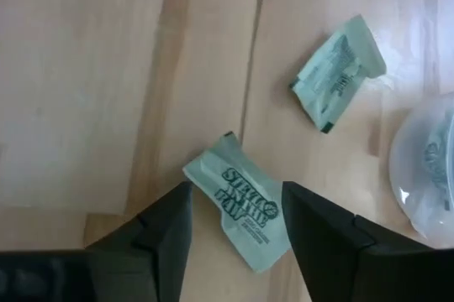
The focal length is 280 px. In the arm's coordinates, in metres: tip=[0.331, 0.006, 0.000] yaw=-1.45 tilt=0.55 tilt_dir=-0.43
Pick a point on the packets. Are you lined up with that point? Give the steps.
Packets: at (244, 200)
Going straight down, the gripper lands at: (237, 194)
Error right in the image ≈ 0.004 m
Error up in the image ≈ -0.002 m
Image right, in the arm's axes = (cos(yaw), sin(yaw)) = (cos(-1.45), sin(-1.45)) = (0.121, -0.993)
Image up, in the arm's axes = (-sin(yaw), cos(yaw)) = (0.993, 0.121)
Move = error right · image right + error up · image up = 0.004 · (0.121, -0.993) + (-0.002) · (0.993, 0.121) = (-0.002, -0.004) m
New position = tip + move = (0.331, 0.006) + (-0.002, -0.004) = (0.329, 0.002) m
Distance to move = √((-0.002)² + (-0.004)²) = 0.004 m
Lined up (within 0.02 m)? 0.004 < 0.02, so yes
